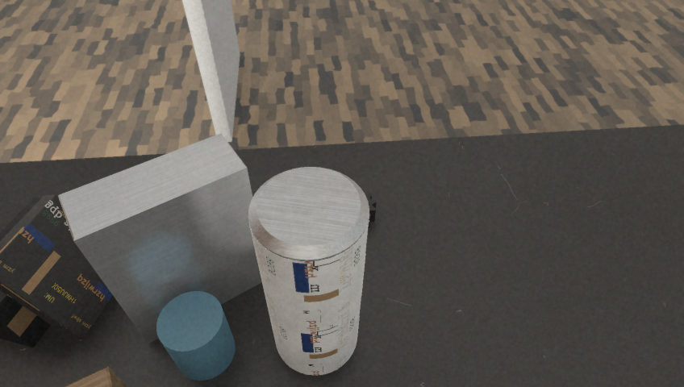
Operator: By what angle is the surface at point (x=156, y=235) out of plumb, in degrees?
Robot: 0
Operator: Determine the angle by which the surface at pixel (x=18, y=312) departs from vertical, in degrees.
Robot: 0
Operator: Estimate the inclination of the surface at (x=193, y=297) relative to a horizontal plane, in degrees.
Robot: 0
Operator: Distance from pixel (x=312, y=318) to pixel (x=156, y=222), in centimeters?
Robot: 9
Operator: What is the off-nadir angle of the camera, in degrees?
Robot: 42
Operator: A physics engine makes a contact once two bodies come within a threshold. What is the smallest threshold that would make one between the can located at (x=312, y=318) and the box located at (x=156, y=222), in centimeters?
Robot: 3
